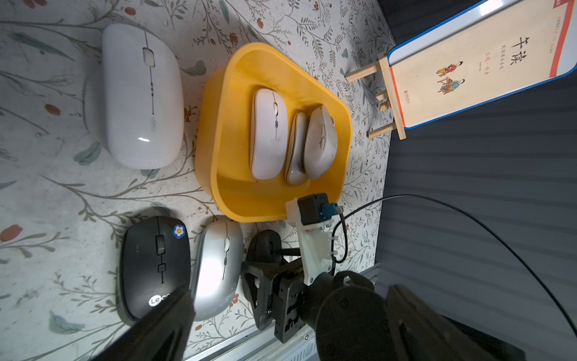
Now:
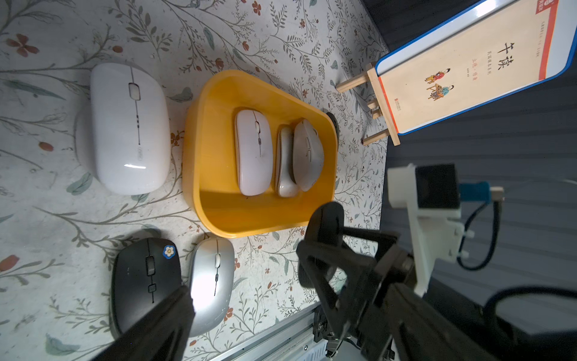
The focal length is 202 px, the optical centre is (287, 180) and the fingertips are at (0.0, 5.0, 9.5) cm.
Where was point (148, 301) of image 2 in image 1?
[157, 281]
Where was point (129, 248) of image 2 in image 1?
[138, 226]
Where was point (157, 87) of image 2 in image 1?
[171, 56]
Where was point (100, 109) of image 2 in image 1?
[112, 73]
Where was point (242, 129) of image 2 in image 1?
[261, 109]
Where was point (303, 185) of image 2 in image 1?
[313, 174]
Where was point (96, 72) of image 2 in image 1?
[107, 32]
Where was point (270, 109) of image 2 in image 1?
[289, 91]
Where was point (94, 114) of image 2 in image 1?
[106, 78]
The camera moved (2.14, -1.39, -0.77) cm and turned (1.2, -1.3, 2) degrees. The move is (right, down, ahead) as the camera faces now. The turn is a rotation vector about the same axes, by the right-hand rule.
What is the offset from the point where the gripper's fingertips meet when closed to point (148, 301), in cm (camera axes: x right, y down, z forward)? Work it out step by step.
Match in image 1: (157, 281)
Lens distortion: small
Corrected for the turn = (157, 281) rotated by (-1.2, 1.3, -2) degrees = (166, 289)
Disparity in x = 166 − 148 = 18 px
Pixels from centre = 166 − 287 = -121 px
Depth = (focal length × move right − pixels from centre × move ahead) / disparity = (202 × 2.14 − (-121) × (-0.77)) / 18 = (432.28 − 93.17) / 18 = 339.11 / 18 = 18.8 cm
Right of the camera ≈ -13.0 cm
Down from the camera ≈ 10.6 cm
Offset = (right, down, depth) − fingertips = (-13.0, 10.6, 18.8) − (0.0, 5.0, 9.5) = (-13.0, 5.6, 9.3) cm
Between the fingers? no
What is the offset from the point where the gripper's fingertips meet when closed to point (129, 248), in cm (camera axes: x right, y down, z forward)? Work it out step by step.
Match in image 1: (138, 226)
Lens distortion: small
Corrected for the turn = (138, 226) rotated by (-1.2, 1.3, -2) degrees = (146, 235)
Disparity in x = 146 − 129 = 17 px
Pixels from centre = 146 − 287 = -141 px
Depth = (focal length × move right − pixels from centre × move ahead) / disparity = (202 × 2.14 − (-141) × (-0.77)) / 17 = (432.28 − 108.57) / 17 = 323.71 / 17 = 19.0 cm
Right of the camera ≈ -14.9 cm
Down from the camera ≈ 6.1 cm
Offset = (right, down, depth) − fingertips = (-14.9, 6.1, 19.0) − (0.0, 5.0, 9.5) = (-14.9, 1.1, 9.5) cm
Between the fingers? no
